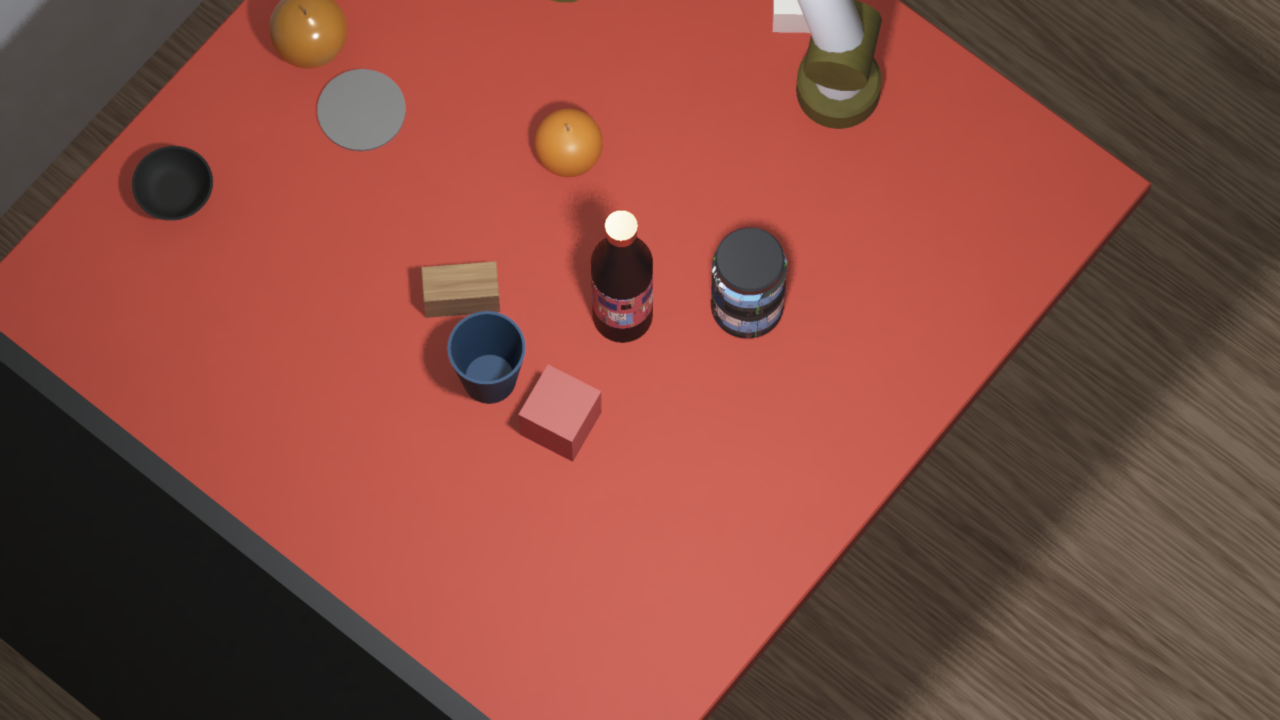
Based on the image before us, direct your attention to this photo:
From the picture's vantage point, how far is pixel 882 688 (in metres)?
5.019

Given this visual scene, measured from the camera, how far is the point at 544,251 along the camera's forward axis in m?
4.488

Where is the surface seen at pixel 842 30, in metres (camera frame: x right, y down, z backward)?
(0.196, -0.319, -4.369)

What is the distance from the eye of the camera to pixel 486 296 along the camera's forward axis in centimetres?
442.3

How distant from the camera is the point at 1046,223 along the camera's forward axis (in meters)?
4.498

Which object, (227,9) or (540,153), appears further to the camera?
(227,9)

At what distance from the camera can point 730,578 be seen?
14.330 ft

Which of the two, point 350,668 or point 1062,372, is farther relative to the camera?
point 1062,372

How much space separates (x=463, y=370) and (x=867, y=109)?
0.485m

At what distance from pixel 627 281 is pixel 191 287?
0.461 metres

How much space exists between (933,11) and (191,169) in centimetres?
114.7

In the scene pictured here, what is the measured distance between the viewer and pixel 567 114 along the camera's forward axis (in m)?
4.477

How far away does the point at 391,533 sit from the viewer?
4385 millimetres

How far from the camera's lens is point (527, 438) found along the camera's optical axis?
4418 millimetres

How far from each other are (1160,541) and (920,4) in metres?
0.712

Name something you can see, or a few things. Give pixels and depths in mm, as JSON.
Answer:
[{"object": "bottle", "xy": [622, 281], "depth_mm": 4314}, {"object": "block", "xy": [460, 289], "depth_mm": 4425}]

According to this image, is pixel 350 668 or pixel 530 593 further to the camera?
pixel 530 593

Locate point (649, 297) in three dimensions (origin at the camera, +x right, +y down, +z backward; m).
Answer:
(0.009, -0.061, -4.383)
